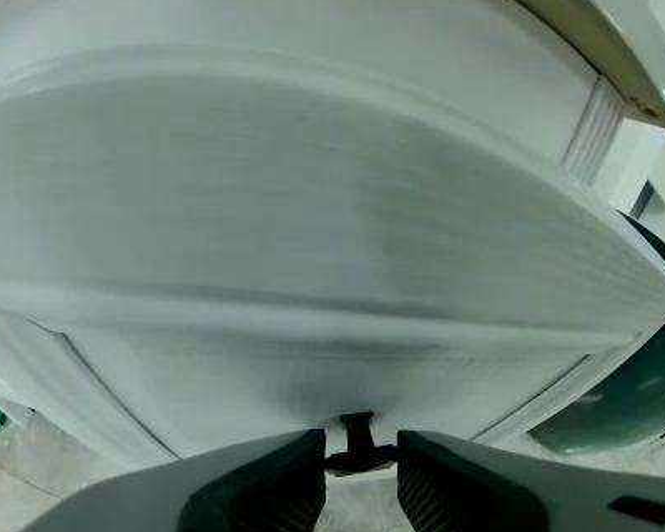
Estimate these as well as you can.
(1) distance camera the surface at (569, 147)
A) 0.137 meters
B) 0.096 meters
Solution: A
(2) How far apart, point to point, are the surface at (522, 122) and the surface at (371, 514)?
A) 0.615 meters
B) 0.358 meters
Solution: A
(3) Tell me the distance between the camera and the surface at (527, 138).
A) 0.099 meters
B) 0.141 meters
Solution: B
